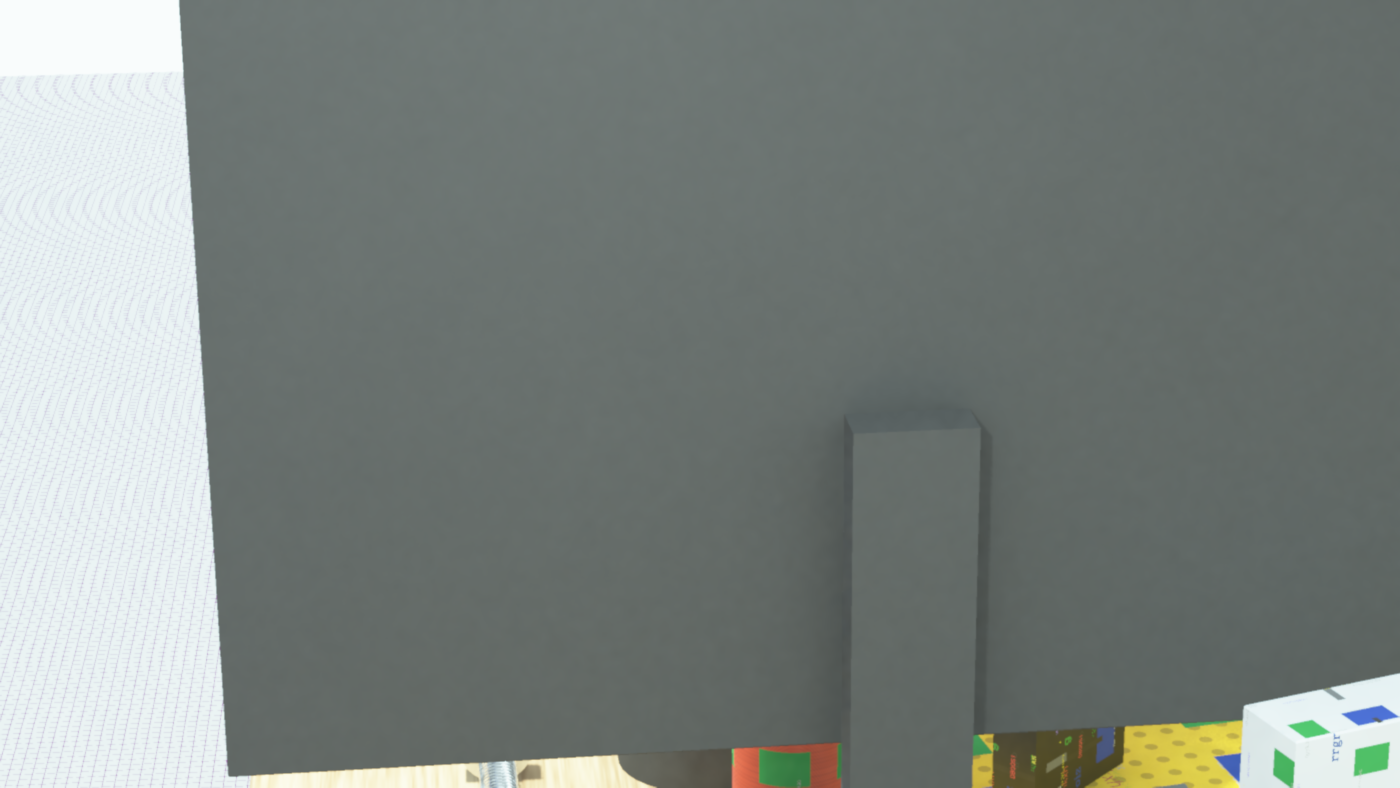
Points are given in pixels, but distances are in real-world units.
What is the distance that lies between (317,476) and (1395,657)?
49.5 cm

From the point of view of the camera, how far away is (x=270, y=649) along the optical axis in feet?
4.46

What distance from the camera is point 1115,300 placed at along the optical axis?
1.35 metres

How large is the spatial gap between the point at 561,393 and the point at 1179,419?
0.893ft

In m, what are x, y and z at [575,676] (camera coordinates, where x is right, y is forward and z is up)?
(-0.055, 1.379, -0.125)

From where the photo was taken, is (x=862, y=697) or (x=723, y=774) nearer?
(x=862, y=697)

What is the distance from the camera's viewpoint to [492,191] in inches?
51.25

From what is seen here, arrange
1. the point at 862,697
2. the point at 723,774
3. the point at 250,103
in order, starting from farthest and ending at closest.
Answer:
the point at 723,774
the point at 862,697
the point at 250,103

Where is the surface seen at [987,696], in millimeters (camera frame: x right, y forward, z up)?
(129, 1405, -136)

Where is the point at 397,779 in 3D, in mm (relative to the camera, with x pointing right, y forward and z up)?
(-160, 1648, -203)

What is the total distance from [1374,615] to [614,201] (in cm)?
40.0

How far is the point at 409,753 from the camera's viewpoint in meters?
1.38

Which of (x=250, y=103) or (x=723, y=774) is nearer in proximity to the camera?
(x=250, y=103)

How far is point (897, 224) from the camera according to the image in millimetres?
1327

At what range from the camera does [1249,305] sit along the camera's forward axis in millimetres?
1357

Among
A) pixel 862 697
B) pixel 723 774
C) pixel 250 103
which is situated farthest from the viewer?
pixel 723 774

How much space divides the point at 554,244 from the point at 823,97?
128 millimetres

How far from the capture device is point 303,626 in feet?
4.45

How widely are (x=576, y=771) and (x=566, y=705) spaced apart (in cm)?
27.9

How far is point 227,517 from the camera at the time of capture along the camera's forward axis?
4.384ft

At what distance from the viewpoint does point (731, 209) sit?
1316 millimetres

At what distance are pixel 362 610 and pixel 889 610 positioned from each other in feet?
0.75
